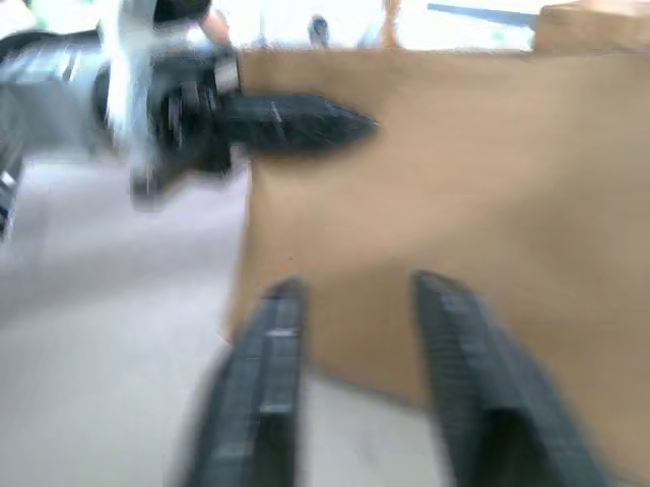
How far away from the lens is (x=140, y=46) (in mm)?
177

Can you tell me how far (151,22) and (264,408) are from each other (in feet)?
0.622

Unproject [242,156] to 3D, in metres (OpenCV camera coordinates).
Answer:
(-0.037, -0.042, 0.191)

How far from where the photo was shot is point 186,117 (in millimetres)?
179

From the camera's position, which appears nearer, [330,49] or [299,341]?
[299,341]

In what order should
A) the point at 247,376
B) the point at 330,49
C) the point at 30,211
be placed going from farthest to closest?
the point at 30,211 > the point at 330,49 > the point at 247,376

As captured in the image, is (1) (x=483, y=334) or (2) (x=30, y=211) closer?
(1) (x=483, y=334)

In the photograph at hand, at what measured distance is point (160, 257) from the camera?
29.5 centimetres

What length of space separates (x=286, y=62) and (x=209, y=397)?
0.499ft

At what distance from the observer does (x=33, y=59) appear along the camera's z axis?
0.631 ft

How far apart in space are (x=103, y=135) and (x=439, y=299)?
0.189 meters

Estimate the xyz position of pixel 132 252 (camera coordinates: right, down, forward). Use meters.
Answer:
(-0.142, 0.006, 0.303)

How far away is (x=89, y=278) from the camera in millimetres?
282

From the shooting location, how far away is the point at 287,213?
0.179m

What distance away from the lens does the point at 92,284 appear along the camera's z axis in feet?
0.908

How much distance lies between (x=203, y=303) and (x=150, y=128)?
11.8cm

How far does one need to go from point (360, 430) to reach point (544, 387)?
4.89 inches

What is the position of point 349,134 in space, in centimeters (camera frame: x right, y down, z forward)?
(1.3, -4.7, 17.0)

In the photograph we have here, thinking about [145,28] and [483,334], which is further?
[145,28]

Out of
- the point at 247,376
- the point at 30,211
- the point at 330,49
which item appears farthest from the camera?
the point at 30,211

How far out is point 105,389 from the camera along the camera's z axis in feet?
0.679

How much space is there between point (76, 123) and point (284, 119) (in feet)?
0.352

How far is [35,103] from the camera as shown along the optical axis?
191 mm
